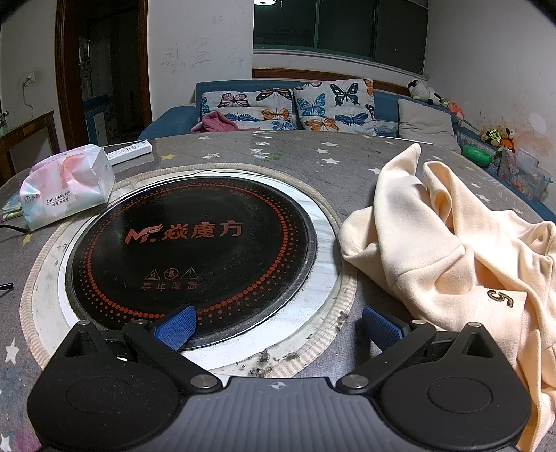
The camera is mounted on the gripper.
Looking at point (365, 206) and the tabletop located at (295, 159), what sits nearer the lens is point (365, 206).
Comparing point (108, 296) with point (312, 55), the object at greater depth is point (312, 55).
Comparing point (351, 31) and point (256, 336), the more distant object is point (351, 31).
